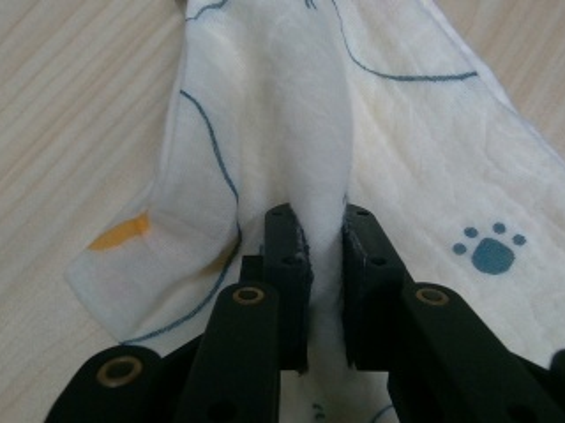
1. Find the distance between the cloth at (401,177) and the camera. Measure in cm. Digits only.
11.9
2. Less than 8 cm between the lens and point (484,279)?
no
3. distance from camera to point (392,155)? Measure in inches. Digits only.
4.8
